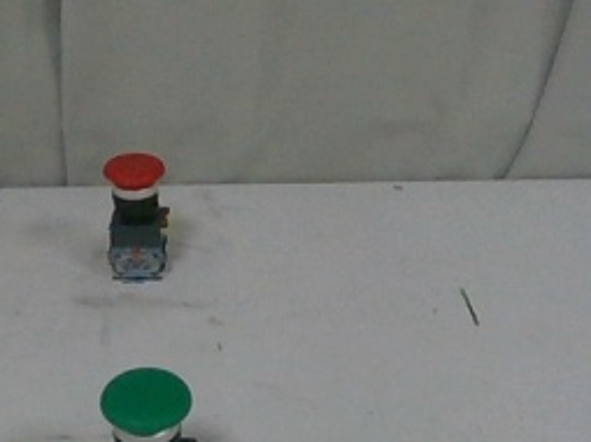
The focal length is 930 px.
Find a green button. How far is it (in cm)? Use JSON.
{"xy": [143, 401], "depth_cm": 38.4}
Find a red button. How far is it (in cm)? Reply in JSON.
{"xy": [133, 173], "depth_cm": 56.2}
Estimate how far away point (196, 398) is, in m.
0.498
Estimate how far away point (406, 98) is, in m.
0.654
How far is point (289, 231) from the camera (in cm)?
64.4
